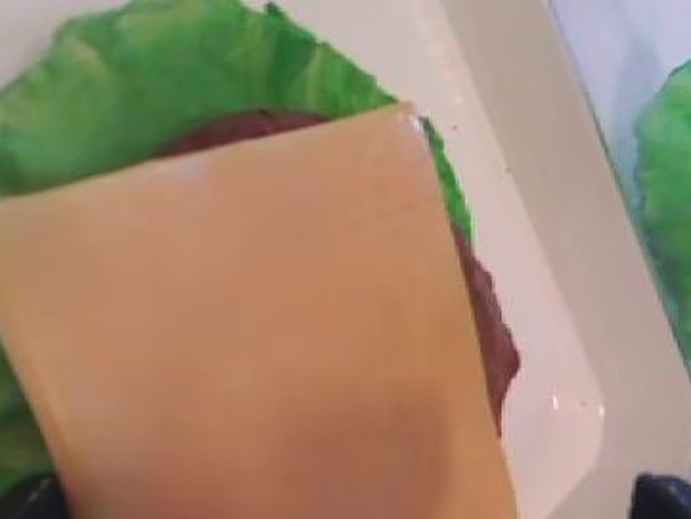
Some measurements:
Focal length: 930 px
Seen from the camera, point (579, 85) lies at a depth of 0.23 m.
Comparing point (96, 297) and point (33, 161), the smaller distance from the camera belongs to point (96, 297).
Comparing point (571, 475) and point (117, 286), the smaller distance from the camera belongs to point (117, 286).
